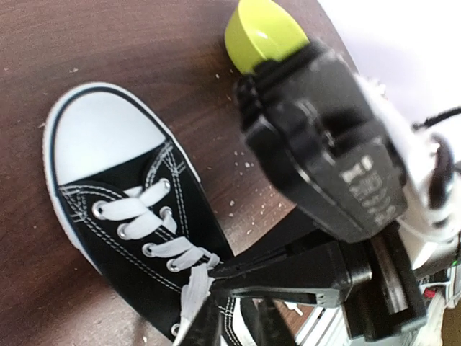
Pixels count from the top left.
1. Which side of the image is free of the shoe, left or right?
Right.
2. If only the left half of the picture were kept, would the shoe be cropped out?
No.
